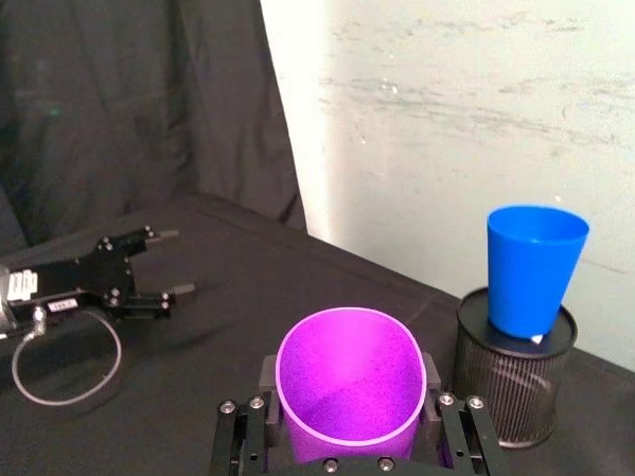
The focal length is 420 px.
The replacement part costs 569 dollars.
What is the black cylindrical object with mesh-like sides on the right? A black mesh holder, upside down
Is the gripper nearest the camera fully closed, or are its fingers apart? Its fingers are apart, open around an object.
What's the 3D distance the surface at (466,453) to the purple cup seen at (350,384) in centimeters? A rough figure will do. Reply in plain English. Somewhere around 6 cm.
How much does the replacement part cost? 569 dollars
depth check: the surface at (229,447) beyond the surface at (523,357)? no
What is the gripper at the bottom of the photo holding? A purple cup
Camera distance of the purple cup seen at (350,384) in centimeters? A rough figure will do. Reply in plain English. I'd estimate 17 cm.
